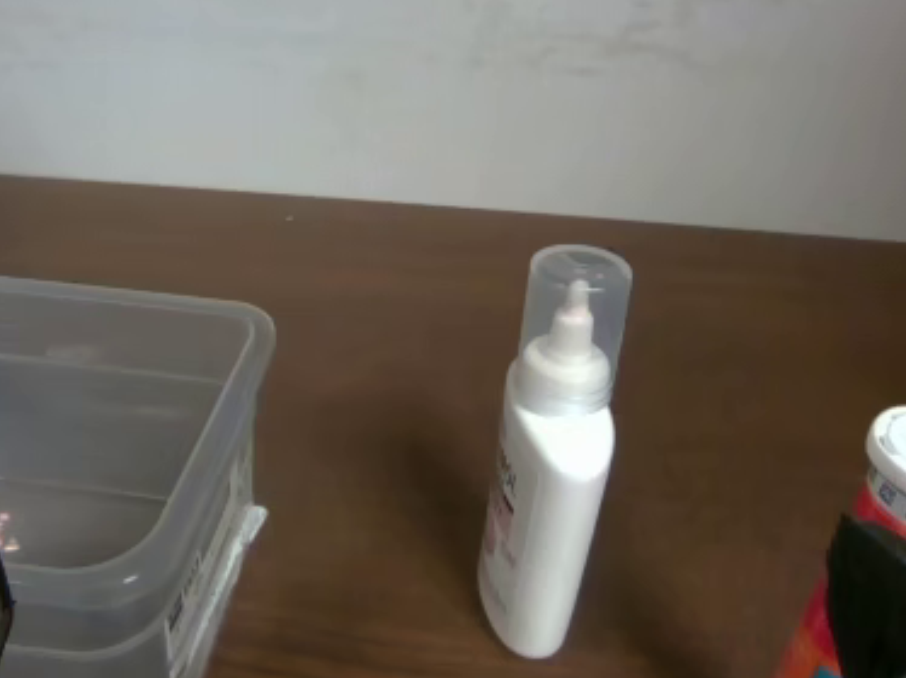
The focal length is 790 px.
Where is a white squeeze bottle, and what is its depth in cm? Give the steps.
Location: (555, 424)
Endpoints: (499, 443), (610, 460)
Size in the image = sqrt((610 - 499)^2 + (460 - 443)^2) = 112 px
Real size ≈ 3.4 cm
Depth = focal length * real size / size in the image = 790 * 3.4 / 112 = 24.0 cm
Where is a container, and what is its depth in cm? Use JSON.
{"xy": [56, 432], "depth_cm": 32.4}
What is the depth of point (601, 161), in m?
0.604
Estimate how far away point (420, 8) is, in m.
0.561
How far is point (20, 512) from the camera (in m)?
0.325
